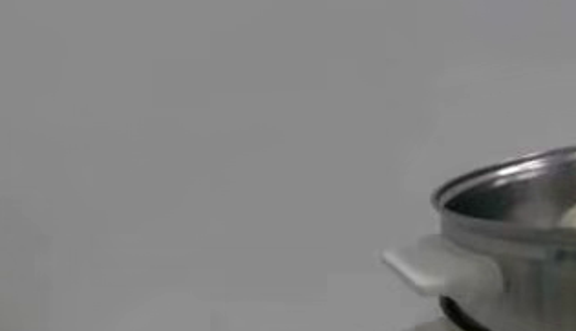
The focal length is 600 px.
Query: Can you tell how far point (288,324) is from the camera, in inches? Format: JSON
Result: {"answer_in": 27.6}
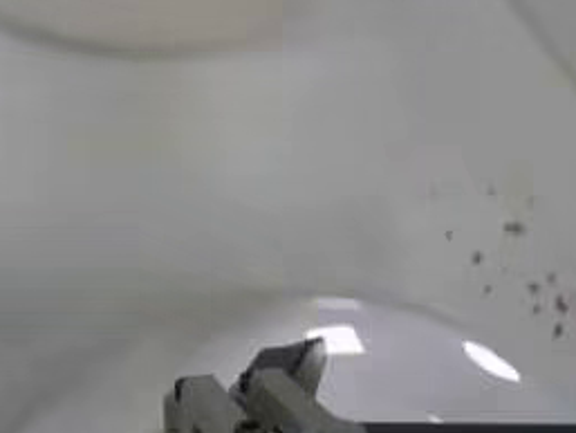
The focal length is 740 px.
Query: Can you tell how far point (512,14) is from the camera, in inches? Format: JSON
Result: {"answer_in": 18.9}
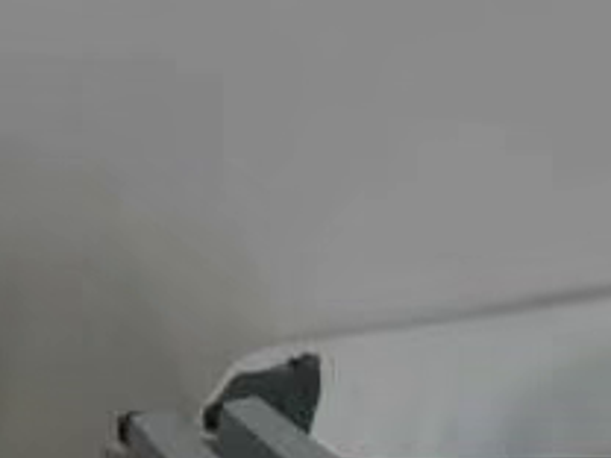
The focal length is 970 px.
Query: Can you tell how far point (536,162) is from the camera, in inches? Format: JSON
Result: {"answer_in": 27.0}
